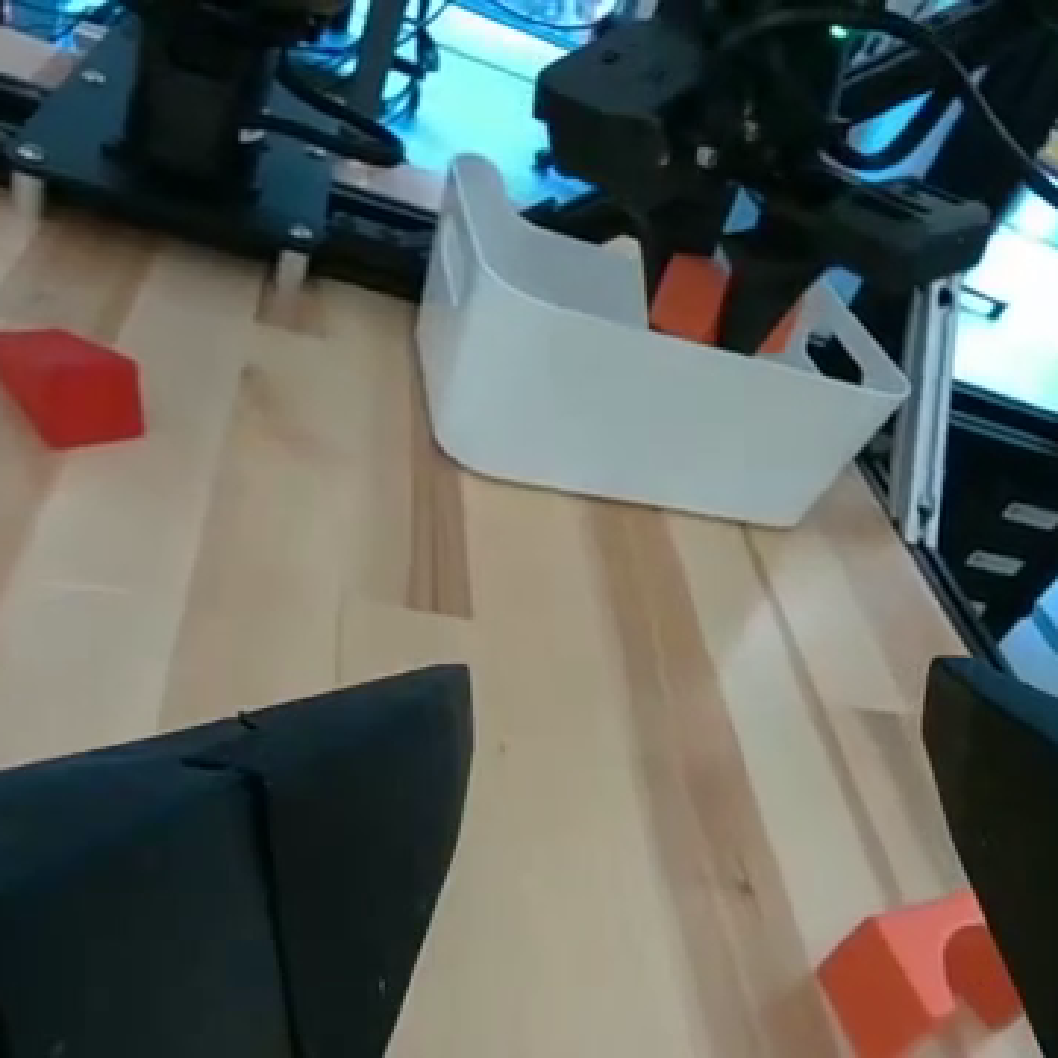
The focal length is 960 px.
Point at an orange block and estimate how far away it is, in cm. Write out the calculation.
Position in the image: (69, 380)
Edges: (7, 392), (136, 384)
Size in the image = sqrt((136 - 7)^2 + (392 - 384)^2) = 129 px
Actual size: about 4.1 cm
Distance from the camera = focal length * actual size / size in the image = 960 * 4.1 / 129 = 30.5 cm
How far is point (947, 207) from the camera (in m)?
0.32
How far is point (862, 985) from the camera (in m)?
0.25
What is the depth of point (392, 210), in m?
0.50
